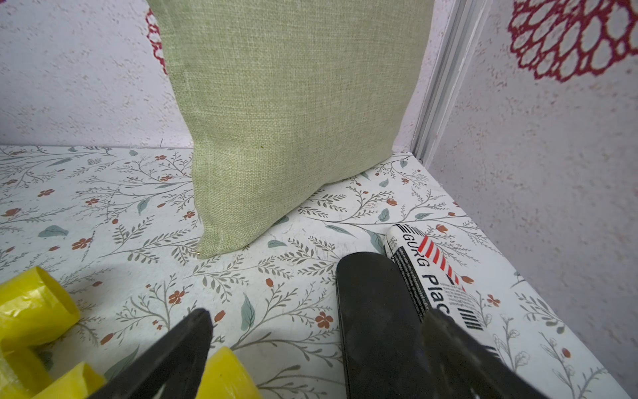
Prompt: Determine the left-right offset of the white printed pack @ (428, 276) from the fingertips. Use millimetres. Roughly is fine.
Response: My estimate is 102 mm to the right.

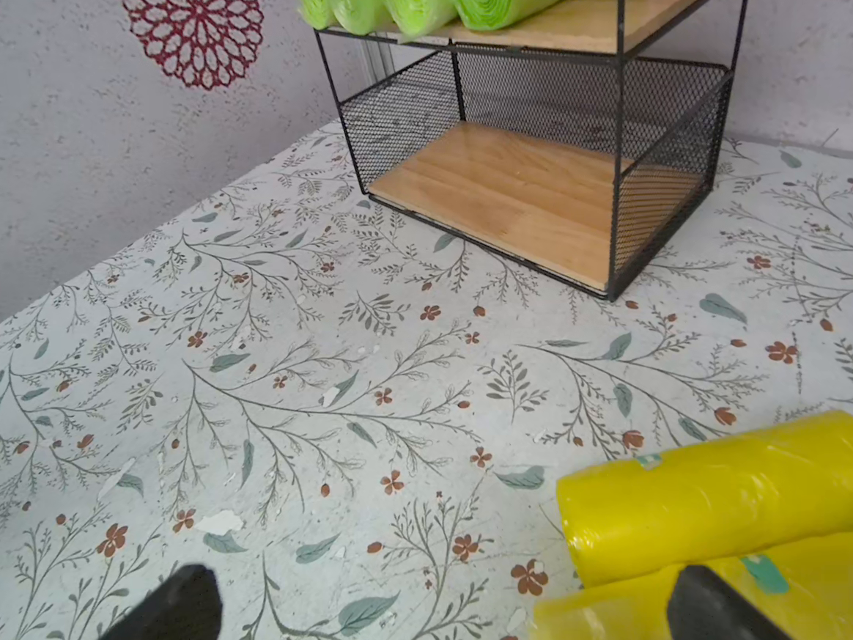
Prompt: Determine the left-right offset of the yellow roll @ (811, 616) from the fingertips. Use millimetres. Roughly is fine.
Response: My estimate is 128 mm to the right.

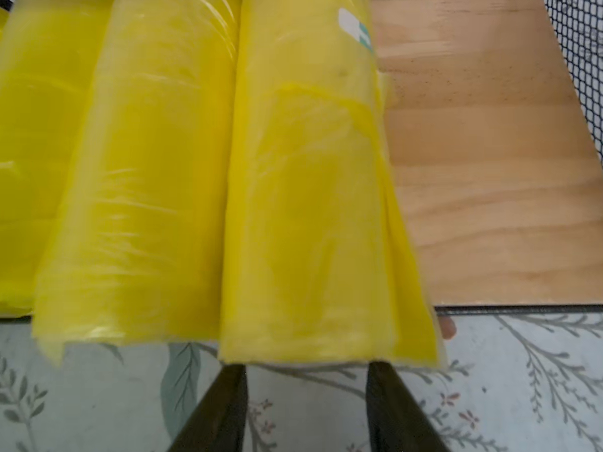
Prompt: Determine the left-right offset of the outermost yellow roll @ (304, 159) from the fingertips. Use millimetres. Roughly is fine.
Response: My estimate is 3 mm to the left.

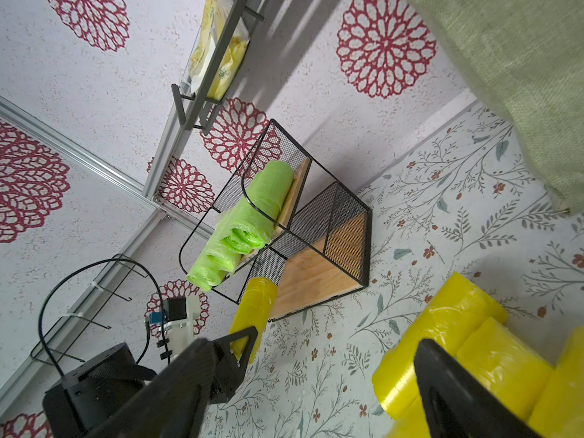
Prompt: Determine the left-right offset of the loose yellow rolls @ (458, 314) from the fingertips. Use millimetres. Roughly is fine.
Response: My estimate is 126 mm to the right.

